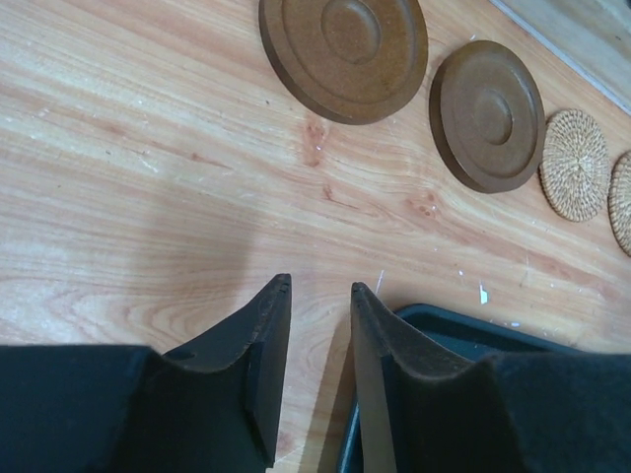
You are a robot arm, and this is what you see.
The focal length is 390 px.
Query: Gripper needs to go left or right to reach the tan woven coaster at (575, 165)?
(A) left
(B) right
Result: (B)
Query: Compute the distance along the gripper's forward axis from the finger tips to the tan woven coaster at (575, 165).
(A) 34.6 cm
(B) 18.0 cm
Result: (B)
